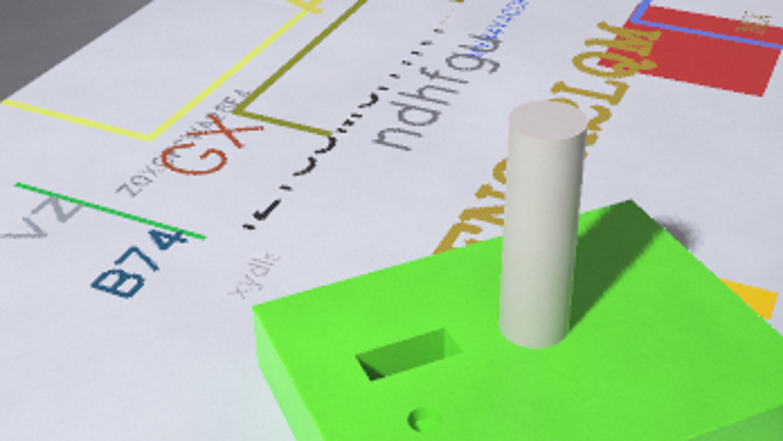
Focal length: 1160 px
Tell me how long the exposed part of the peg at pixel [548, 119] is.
5 centimeters
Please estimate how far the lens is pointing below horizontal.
35°
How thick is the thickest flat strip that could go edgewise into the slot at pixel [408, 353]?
1 centimeter
